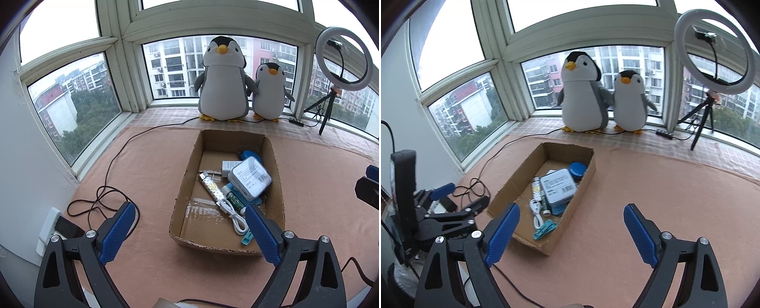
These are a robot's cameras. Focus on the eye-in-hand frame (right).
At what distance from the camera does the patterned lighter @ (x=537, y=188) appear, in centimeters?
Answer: That's 36.6 cm.
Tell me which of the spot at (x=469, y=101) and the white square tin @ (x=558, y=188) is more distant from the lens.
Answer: The spot at (x=469, y=101).
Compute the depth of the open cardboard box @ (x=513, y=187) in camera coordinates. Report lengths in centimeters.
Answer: The depth is 35.4 cm.
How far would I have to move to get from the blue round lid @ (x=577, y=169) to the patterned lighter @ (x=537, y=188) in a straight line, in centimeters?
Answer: About 11.6 cm.
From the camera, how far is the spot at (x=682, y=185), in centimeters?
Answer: 29.3 cm.
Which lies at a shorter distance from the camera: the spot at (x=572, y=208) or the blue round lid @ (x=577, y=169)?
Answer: Should be the spot at (x=572, y=208).
